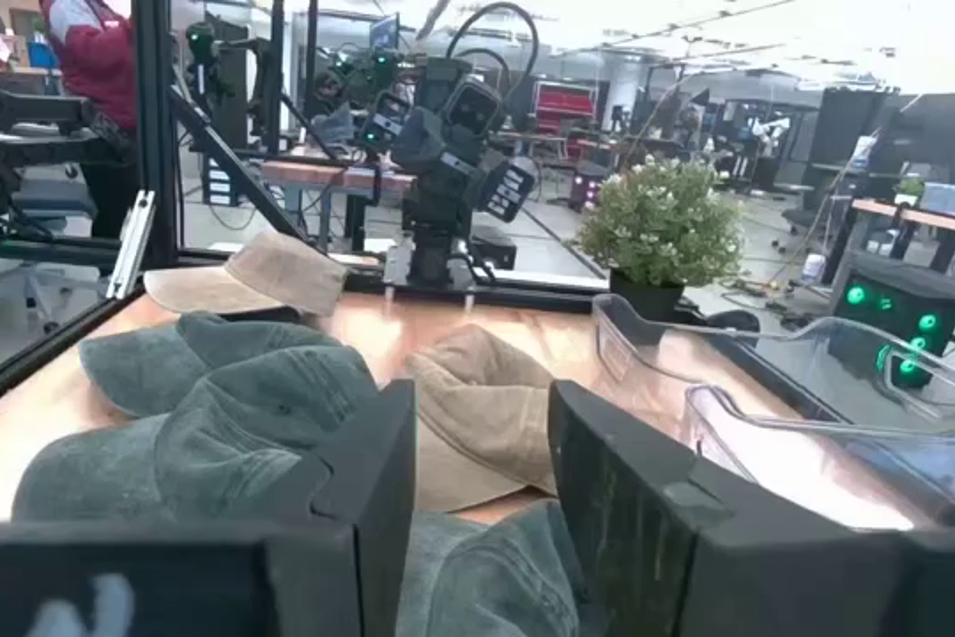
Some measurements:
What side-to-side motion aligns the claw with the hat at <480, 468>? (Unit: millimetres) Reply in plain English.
Taken left-right from the claw, the hat at <480, 468> is located 32 millimetres right.
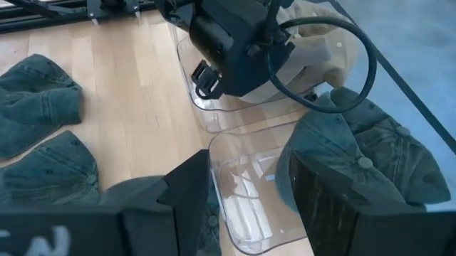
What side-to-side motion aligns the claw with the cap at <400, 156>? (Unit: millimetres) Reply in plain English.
Taken left-right from the claw, the cap at <400, 156> is located 200 millimetres right.
